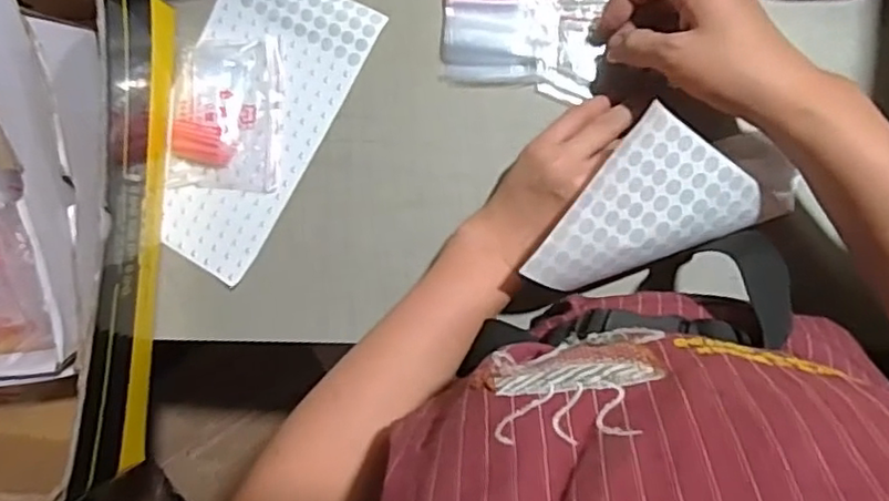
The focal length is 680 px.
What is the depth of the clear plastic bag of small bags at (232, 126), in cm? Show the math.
Endpoints: (225, 43), (225, 189)
Physical span ≈ 11.0 cm
Apparent span = 189 − 43 = 146 px
Depth = focal length × physical span ÷ apparent span = 680 × 11.0 ÷ 146 = 51.2 cm
